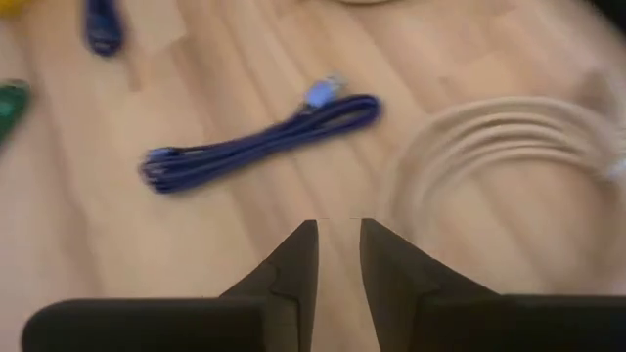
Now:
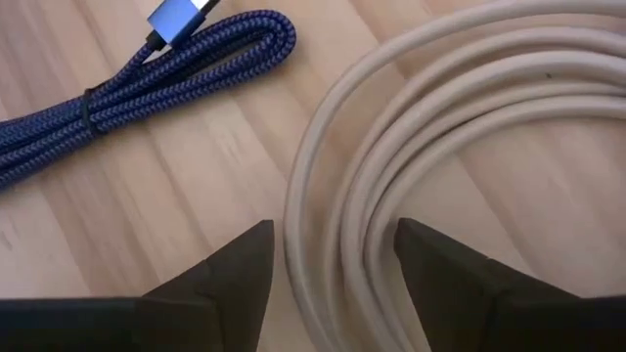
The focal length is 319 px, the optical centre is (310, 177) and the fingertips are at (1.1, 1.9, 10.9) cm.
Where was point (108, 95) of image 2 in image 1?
[278, 132]
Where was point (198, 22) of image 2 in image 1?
[331, 97]
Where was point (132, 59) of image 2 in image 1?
[291, 113]
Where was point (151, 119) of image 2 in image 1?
[294, 148]
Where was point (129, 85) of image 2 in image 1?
[290, 128]
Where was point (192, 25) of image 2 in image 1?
[327, 98]
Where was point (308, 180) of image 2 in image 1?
[393, 185]
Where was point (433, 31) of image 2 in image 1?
[458, 111]
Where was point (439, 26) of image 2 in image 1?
[461, 109]
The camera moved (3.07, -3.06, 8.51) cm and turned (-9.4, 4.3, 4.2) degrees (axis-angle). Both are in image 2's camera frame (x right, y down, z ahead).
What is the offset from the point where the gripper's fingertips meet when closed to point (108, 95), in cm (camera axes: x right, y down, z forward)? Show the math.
In image 1: (278, 132)
Lens distortion: small
Without the rotation = (278, 132) rotated by (9.4, -4.3, -4.2) degrees = (247, 80)
Shift in x = 247 - 108 = 139 px
Pixels from centre = 247 - 310 = -63 px
Depth = (focal length * move right - pixels from centre * move ahead) / shift = (319 * 3.07 - (-63) * 8.51) / 139 = (979.33 - (-536.13)) / 139 = 1515.46 / 139 = 10.9 cm
Right of the camera = (x - centre x) * depth / focal length = (108 - 310) * 10.9 / 319 = -6.9 cm
Down from the camera = (y - centre y) * depth / focal length = (95 - 177) * 10.9 / 319 = -2.8 cm
Offset = (right, down, depth) - fingertips = (-6.9, -2.8, 10.9) - (1.1, 1.9, 10.9) = (-8.0, -4.7, 0.0) cm
Would the fingertips close on that exact spot? no
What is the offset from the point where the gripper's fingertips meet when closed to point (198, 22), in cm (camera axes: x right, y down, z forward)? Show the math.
In image 1: (331, 97)
Lens distortion: small
Without the rotation = (331, 97) rotated by (9.4, -4.3, -4.2) degrees = (299, 38)
Shift in x = 299 - 198 = 101 px
Pixels from centre = 299 - 310 = -11 px
Depth = (focal length * move right - pixels from centre * move ahead) / shift = (319 * 3.07 - (-11) * 8.51) / 101 = (979.33 - (-93.61)) / 101 = 1072.94 / 101 = 10.6 cm
Right of the camera = (x - centre x) * depth / focal length = (198 - 310) * 10.6 / 319 = -3.7 cm
Down from the camera = (y - centre y) * depth / focal length = (22 - 177) * 10.6 / 319 = -5.2 cm
Offset = (right, down, depth) - fingertips = (-3.7, -5.2, 10.6) - (1.1, 1.9, 10.9) = (-4.8, -7.1, -0.3) cm
Would the fingertips close on that exact spot? no
